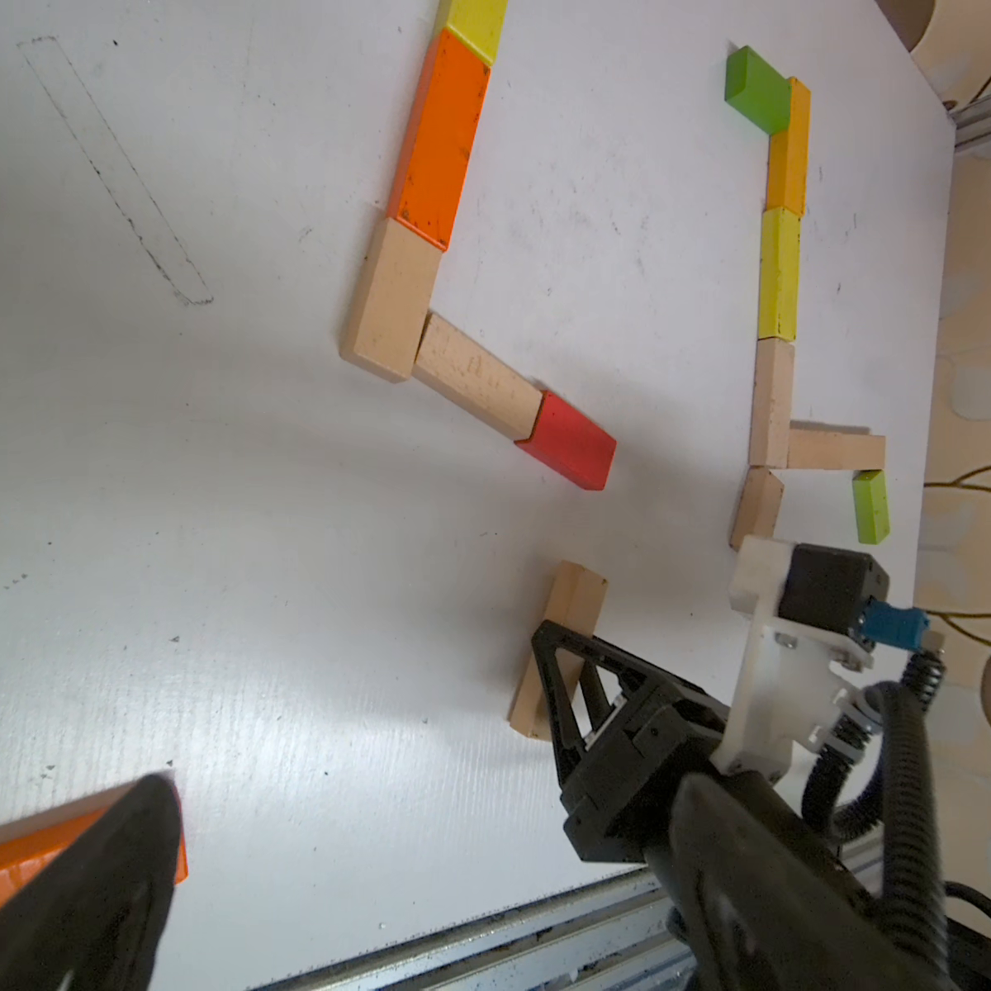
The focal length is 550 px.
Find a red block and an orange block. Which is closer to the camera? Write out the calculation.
Red block: at (571, 445), depth ~ 29.2 cm
Orange block: at (443, 121), depth ~ 24.8 cm
Compare the depths: 24.8 < 29.2
Answer: orange block
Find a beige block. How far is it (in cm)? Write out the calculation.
Pixel: (394, 286)
Edge pixels: (373, 372), (409, 229)
Size in pixels = sqrt((409 - 373)**2 + (372 - 229)**2) = 147 px
Real size ~ 6.1 cm
Depth = focal length * real size / size in pixels = 550 * 6.1 / 147 = 22.8 cm
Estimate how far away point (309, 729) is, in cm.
23.6
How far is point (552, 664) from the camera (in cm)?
27.1
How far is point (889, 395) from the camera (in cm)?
54.6
